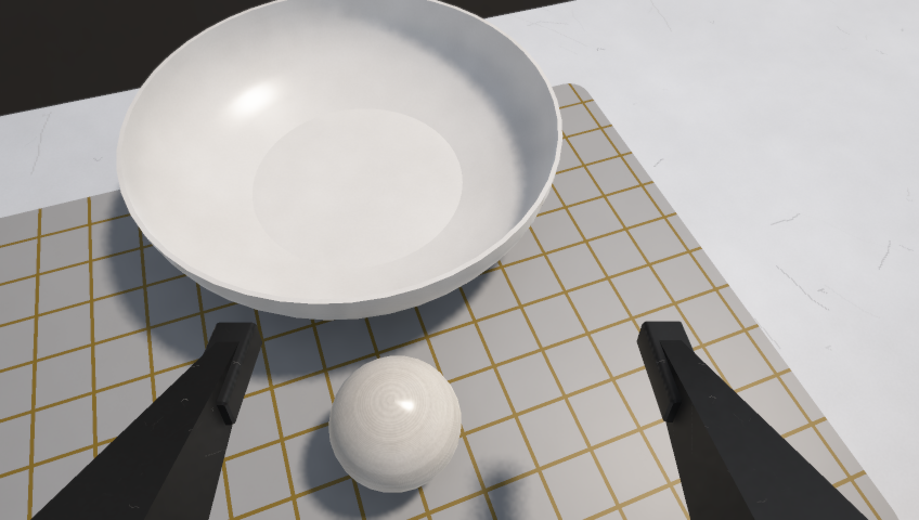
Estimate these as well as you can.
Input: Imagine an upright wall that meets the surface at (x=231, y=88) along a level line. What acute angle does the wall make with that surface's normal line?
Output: 42°
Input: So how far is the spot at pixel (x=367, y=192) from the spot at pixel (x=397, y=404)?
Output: 11.3 cm
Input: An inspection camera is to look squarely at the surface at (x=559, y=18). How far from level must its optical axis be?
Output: 90°
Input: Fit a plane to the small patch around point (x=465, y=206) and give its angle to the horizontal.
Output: 23°
